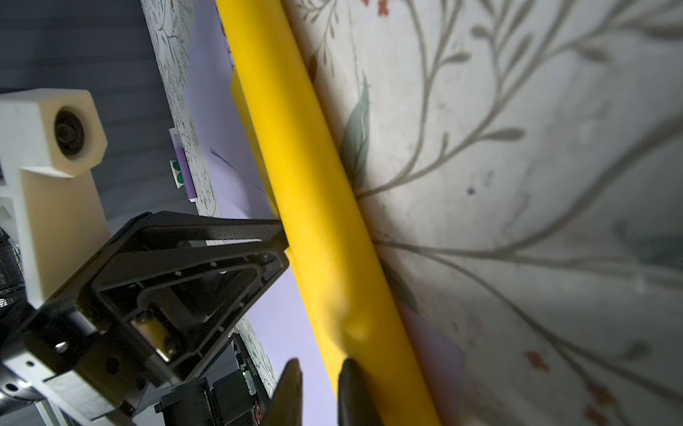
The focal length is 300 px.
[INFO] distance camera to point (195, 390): 44.7 centimeters
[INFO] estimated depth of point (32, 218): 10.6 centimeters
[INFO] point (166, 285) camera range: 12.1 centimeters
